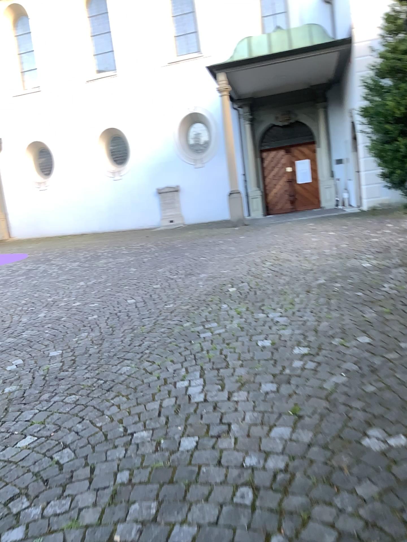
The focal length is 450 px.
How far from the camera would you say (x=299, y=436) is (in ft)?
6.87

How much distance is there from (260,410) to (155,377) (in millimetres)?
912

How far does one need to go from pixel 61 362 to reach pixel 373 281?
3.02 metres

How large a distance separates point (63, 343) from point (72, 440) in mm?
1879

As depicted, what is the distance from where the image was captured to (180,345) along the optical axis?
140 inches

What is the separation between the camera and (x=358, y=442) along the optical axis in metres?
1.99

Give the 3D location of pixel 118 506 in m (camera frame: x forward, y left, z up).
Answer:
(1.81, 0.34, -0.97)

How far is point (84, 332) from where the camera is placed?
440cm

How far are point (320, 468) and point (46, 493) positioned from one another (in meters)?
1.19

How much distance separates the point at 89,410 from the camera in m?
2.69

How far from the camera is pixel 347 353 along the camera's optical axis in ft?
9.56

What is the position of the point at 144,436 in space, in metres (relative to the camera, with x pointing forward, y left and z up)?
(2.29, 0.30, -0.87)

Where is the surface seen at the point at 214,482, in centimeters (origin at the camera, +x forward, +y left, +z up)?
(186, -5, -90)

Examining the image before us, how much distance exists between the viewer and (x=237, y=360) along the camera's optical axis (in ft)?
10.1

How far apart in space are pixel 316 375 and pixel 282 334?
76 centimetres

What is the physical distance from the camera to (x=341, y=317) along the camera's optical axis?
3604mm

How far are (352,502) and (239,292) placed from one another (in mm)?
3352

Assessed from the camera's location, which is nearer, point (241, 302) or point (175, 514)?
point (175, 514)

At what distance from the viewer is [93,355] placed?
3.67 metres
